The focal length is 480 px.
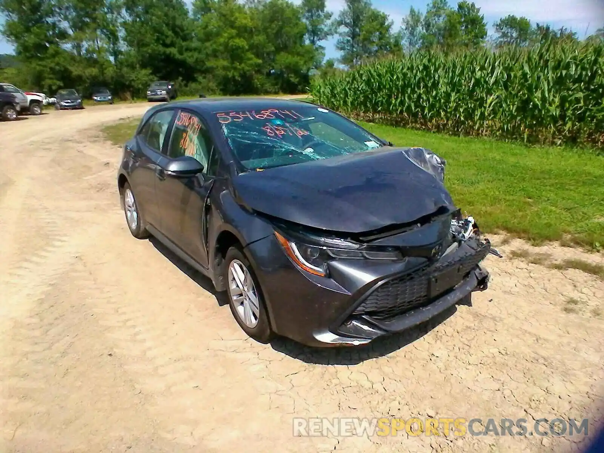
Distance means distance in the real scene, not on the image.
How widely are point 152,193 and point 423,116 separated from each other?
36.2ft

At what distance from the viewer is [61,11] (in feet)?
155

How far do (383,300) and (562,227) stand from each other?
3268 mm

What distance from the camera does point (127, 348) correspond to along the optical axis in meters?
3.54

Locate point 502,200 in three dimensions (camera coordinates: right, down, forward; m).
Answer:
(2.57, -0.33, 6.21)

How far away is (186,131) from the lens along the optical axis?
439cm

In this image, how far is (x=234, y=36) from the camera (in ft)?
166

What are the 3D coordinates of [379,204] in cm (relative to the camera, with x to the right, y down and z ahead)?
(49, -14, 308)

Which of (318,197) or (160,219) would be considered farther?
(160,219)

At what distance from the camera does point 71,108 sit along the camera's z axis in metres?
32.2

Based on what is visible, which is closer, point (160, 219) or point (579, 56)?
point (160, 219)

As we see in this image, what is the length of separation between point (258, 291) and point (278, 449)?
3.38ft

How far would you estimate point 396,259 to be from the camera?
294cm

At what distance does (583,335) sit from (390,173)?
176 centimetres

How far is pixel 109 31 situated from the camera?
50.1 meters

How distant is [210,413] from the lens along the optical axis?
9.34ft

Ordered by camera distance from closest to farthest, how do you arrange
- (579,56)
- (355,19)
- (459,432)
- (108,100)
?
(459,432), (579,56), (108,100), (355,19)

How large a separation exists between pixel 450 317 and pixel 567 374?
2.91 feet

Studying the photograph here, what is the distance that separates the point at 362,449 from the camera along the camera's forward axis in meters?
2.54

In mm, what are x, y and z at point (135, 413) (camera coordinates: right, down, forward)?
(-988, 1111, 2879)

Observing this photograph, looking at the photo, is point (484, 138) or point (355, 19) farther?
point (355, 19)

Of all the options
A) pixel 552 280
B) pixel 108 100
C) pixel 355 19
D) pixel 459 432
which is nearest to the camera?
pixel 459 432

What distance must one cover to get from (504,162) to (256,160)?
6.11m
